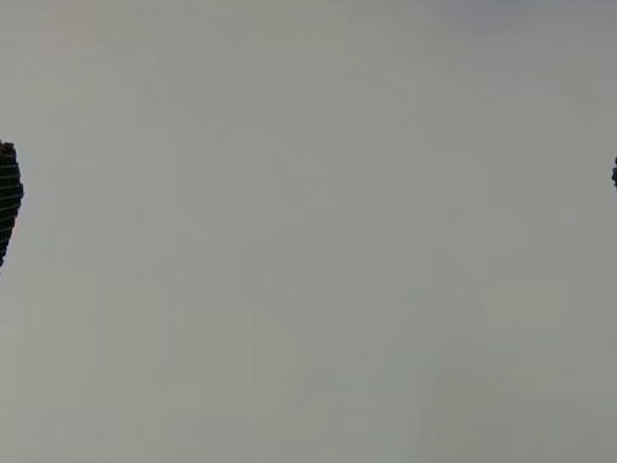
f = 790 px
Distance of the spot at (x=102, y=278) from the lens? approx. 0.307 m
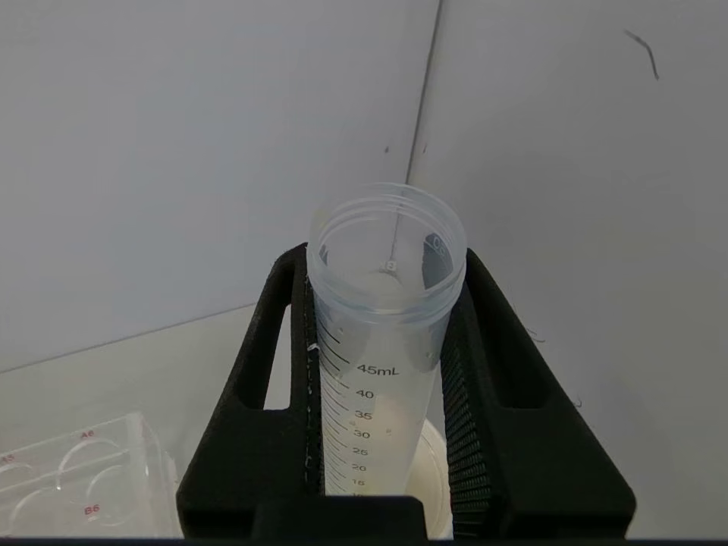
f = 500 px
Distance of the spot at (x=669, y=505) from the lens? approx. 0.204 m
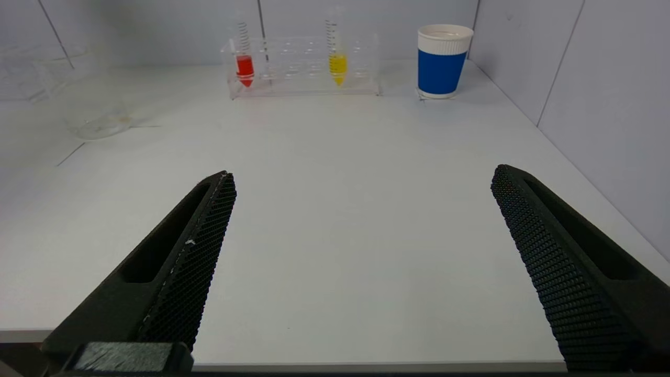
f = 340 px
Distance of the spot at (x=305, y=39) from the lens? approx. 0.653 m
